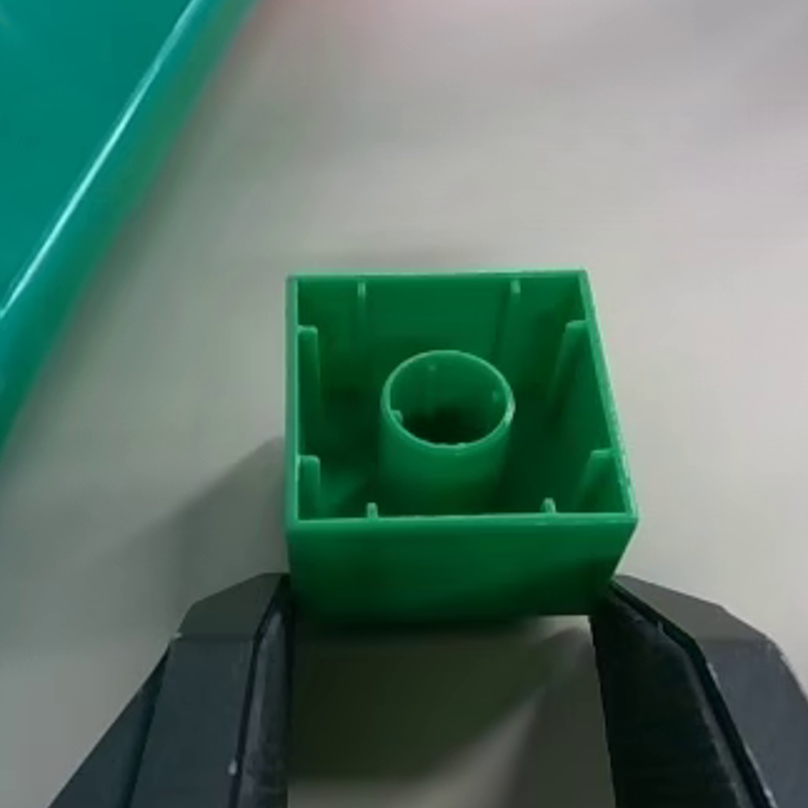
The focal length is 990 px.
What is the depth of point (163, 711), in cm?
6.9
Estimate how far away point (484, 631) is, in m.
0.106
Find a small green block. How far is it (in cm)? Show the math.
Position in the image: (456, 449)
Endpoints: (457, 276), (463, 618)
Apparent size = √((463 - 457)² + (618 - 276)²) = 342 px
Physical size ≈ 3.3 cm
Depth = focal length · physical size / apparent size = 990 · 3.3 / 342 = 9.6 cm
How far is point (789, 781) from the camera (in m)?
0.063
